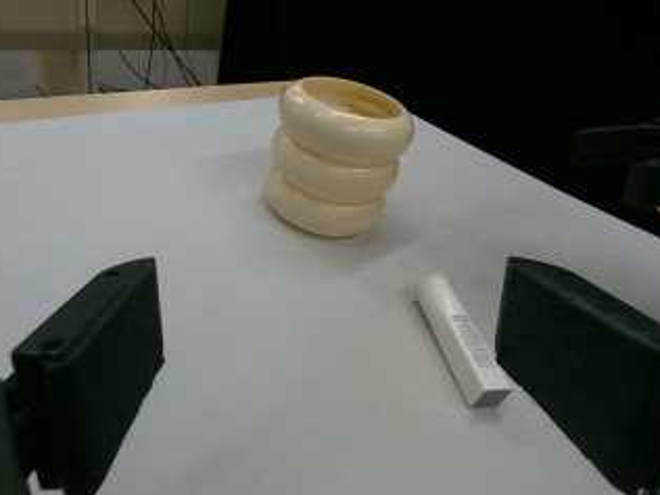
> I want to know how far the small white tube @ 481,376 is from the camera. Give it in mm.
251 millimeters
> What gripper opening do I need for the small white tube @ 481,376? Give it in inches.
0.9 inches
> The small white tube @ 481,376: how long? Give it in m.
0.090 meters
